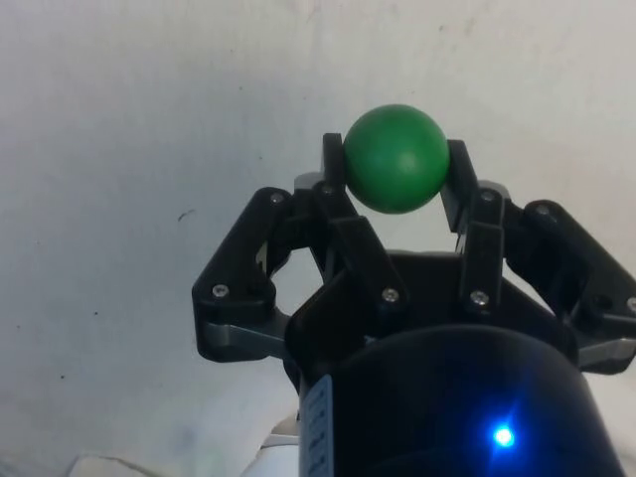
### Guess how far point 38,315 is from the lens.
Point 38,315 has a depth from the camera of 512 millimeters.

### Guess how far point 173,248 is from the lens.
Point 173,248 has a depth from the camera of 477 millimeters.

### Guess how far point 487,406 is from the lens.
Point 487,406 has a depth from the camera of 106 millimeters.

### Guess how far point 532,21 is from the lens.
Point 532,21 has a depth from the camera of 384 millimeters.

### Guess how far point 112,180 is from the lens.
Point 112,180 has a depth from the camera of 444 millimeters.

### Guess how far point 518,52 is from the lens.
Point 518,52 has a depth from the camera of 394 millimeters.

